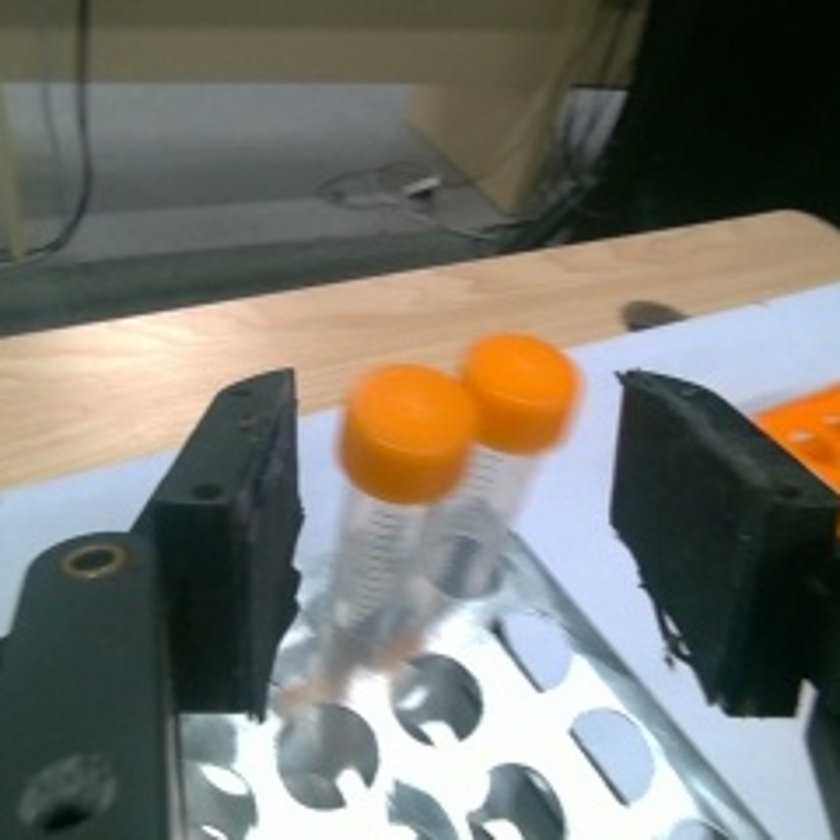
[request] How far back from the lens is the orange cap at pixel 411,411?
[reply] 11.5 cm
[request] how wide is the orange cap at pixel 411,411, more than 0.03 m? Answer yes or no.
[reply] no
